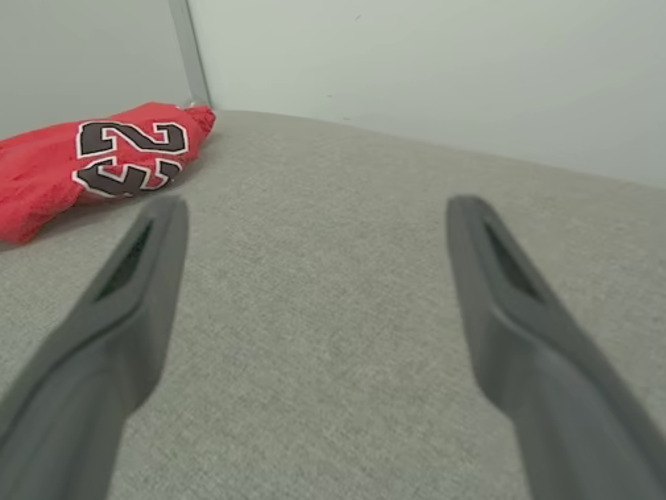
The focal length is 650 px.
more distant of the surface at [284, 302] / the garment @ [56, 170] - the garment @ [56, 170]
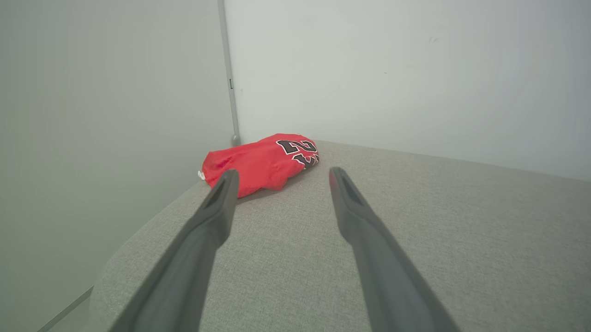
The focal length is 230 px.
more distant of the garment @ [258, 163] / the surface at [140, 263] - the garment @ [258, 163]
